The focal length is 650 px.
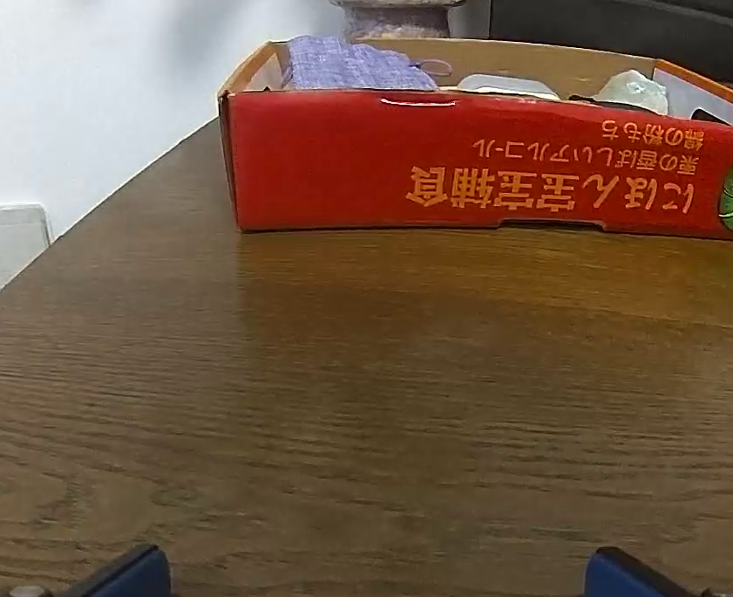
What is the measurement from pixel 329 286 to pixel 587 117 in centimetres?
14.4

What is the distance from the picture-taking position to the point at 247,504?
16.6 cm

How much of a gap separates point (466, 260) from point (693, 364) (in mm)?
111

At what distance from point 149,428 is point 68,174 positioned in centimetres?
70.4

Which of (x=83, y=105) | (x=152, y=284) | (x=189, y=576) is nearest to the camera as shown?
(x=189, y=576)

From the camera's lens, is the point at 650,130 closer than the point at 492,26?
Yes

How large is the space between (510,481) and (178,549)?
92 mm

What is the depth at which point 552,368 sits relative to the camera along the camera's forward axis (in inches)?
8.63

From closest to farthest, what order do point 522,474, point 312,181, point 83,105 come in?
point 522,474 → point 312,181 → point 83,105

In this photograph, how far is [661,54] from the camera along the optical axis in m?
0.50

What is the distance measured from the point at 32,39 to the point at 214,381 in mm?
706

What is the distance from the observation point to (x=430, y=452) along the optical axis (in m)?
0.18

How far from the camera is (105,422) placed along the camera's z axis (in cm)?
19.6

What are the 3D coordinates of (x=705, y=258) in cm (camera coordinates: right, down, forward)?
(17.3, -2.5, 30.3)

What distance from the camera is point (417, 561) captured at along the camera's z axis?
150 millimetres

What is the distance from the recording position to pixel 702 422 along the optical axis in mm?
194

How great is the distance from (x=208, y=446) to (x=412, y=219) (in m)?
0.17

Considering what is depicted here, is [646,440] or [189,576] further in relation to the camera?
[646,440]

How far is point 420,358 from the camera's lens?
0.23 m

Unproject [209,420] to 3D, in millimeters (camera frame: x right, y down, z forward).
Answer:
(-49, 37, 197)

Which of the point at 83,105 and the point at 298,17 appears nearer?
the point at 298,17

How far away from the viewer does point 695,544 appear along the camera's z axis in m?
0.15

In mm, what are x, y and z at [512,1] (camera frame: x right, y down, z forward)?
(120, -257, 506)
